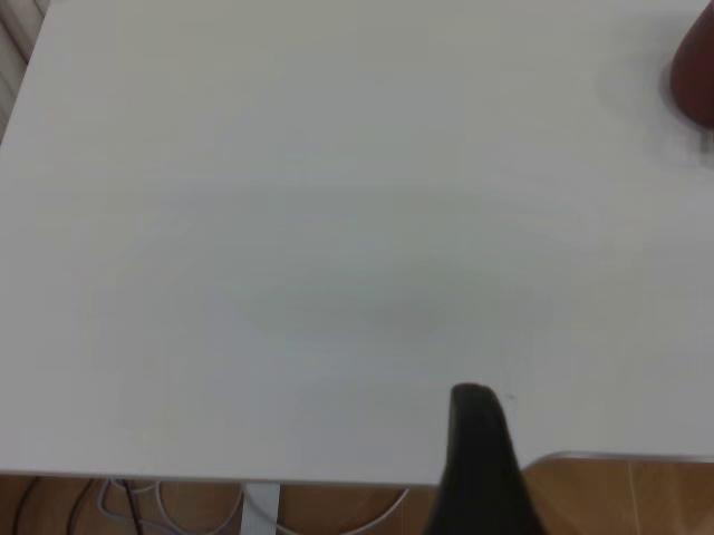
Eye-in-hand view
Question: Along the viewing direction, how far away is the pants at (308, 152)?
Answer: This photo doesn't show any pants.

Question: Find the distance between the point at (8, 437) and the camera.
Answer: It's roughly 17.8 inches from the lens.

